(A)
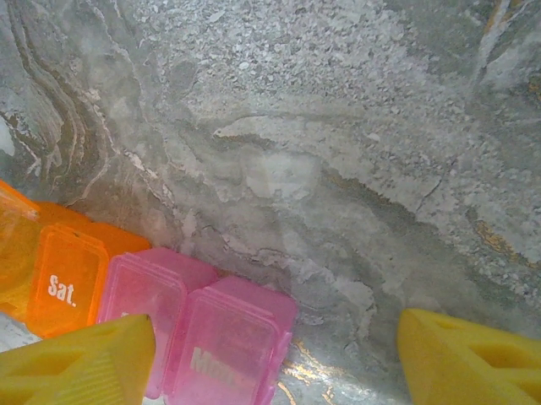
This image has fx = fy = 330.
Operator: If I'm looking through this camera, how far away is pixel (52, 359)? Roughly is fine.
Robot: 3 inches
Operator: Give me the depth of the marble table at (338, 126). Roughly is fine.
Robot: 4 inches
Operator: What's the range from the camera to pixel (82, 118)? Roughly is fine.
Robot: 5 inches
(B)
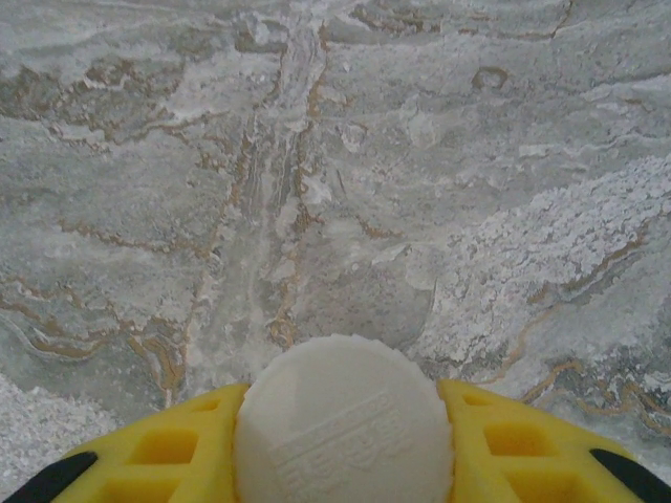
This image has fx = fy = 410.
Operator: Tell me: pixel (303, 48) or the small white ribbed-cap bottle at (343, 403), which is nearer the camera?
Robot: The small white ribbed-cap bottle at (343, 403)
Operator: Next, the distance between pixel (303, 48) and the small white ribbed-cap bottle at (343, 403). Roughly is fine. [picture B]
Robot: 6 inches
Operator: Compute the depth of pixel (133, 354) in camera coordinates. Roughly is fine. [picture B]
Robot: 7 inches
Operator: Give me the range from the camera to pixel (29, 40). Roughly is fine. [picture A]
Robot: 5 inches
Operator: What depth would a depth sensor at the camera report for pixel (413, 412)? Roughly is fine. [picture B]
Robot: 3 inches
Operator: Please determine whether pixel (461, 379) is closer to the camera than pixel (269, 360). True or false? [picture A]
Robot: True
